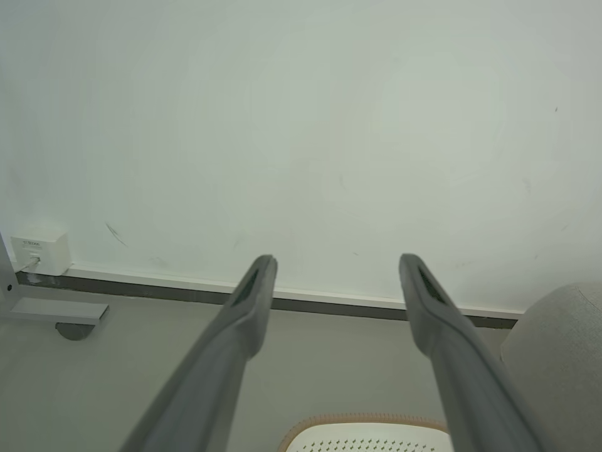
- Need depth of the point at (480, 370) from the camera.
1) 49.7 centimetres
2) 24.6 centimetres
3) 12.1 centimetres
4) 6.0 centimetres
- 4
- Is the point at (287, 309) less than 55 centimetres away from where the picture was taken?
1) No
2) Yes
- 1
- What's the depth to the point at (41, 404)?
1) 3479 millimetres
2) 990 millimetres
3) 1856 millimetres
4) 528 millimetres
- 4
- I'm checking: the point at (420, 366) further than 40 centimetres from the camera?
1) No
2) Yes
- 2
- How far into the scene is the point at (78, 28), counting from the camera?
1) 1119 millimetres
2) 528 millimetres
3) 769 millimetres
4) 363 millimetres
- 2
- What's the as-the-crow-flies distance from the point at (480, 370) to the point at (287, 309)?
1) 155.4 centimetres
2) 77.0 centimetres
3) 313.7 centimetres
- 2
